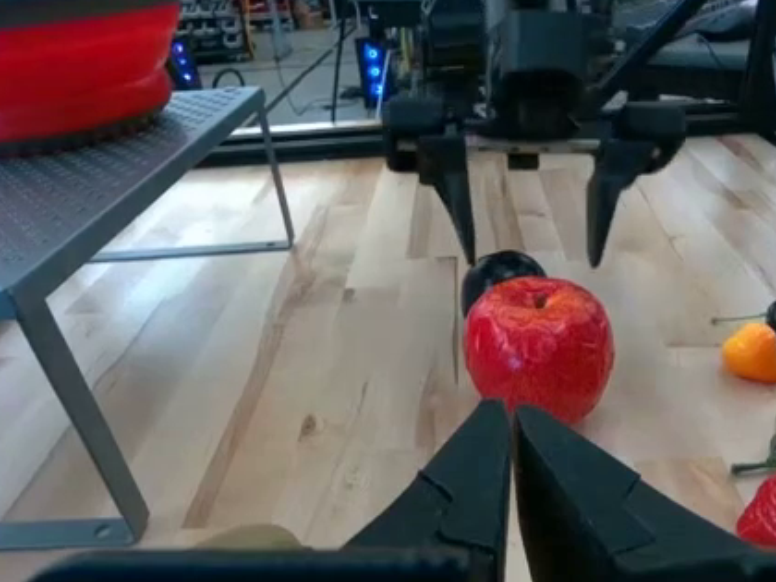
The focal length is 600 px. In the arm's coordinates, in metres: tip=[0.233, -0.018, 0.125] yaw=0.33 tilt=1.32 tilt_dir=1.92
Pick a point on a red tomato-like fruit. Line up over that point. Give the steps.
Red tomato-like fruit: pixel (536, 324)
Spot straight below the gripper: below the picture
Offset right in the picture ≈ 0.023 m
Offset up in the picture ≈ 0.161 m
Picture right, in the arm's axes = (cos(yaw), sin(yaw)) = (cos(0.33), sin(0.33)) = (0.946, 0.324)
Picture up, in the arm's axes = (-sin(yaw), cos(yaw)) = (-0.324, 0.946)
Move = offset right × picture right + offset up × picture up = 0.023 × (0.946, 0.324) + 0.161 × (-0.324, 0.946) = (-0.030, 0.160) m
New position = tip + move = (0.233, -0.018) + (-0.030, 0.160) = (0.203, 0.142) m
Distance to move = √((-0.030)² + 0.160²) = 0.163 m
Lined up before the move (within 0.02 m)? 0.163 ≥ 0.02, so no
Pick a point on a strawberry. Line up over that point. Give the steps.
Strawberry: pixel (775, 525)
Spot straight below the gripper: below the picture
Offset right in the picture ≈ 0.111 m
Offset up in the picture ≈ 0.073 m
Picture right, in the arm's axes = (cos(yaw), sin(yaw)) = (cos(0.33), sin(0.33)) = (0.946, 0.324)
Picture up, in the arm's axes = (-sin(yaw), cos(yaw)) = (-0.324, 0.946)
Move = offset right × picture right + offset up × picture up = 0.111 × (0.946, 0.324) + 0.073 × (-0.324, 0.946) = (0.081, 0.105) m
New position = tip + move = (0.233, -0.018) + (0.081, 0.105) = (0.314, 0.087) m
Distance to move = √(0.081² + 0.105²) = 0.133 m
Lined up before the move (within 0.02 m)? 0.133 ≥ 0.02, so no
